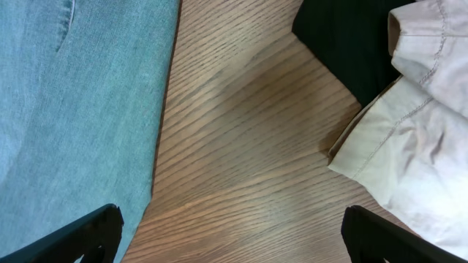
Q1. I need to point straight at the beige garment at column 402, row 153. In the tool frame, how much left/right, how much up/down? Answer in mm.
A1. 159 mm to the right, then 40 mm down

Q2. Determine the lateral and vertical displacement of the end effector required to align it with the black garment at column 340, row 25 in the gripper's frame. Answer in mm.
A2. 93 mm to the right, then 69 mm up

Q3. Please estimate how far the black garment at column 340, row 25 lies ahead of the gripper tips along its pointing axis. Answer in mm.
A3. 153 mm

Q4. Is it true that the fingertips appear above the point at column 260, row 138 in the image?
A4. no

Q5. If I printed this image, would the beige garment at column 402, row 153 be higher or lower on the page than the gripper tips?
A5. higher

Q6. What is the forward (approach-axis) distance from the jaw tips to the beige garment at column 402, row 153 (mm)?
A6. 121 mm

